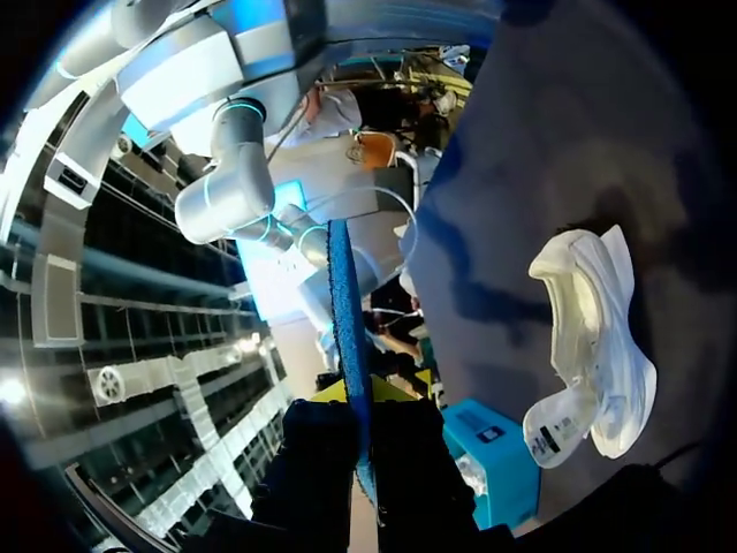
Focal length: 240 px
<question>distance from the surface at 396,286 to the surface at 168,190? Tell me briefly.</question>
<answer>Straight line: 6.92 metres.</answer>
<question>Work out how far the surface at 172,360 is from the camera's viewpoint. Tell me briefly.</question>
<answer>Roughly 3.52 metres.</answer>
<question>Does the surface at 571,289 or the surface at 168,190 sit farther from the camera? Answer in a sentence.</question>
<answer>It would be the surface at 168,190.</answer>
<question>Is the surface at 219,166 or is the surface at 381,324 the farther one from the camera? Answer in a sentence.</question>
<answer>The surface at 381,324 is further away.</answer>
